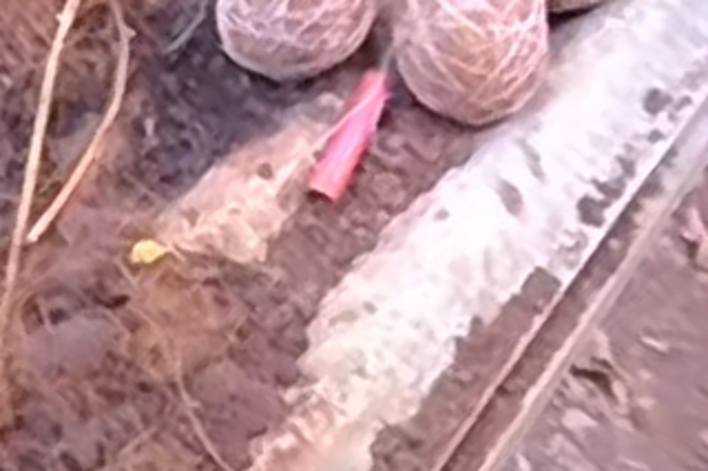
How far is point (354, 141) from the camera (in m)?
0.566
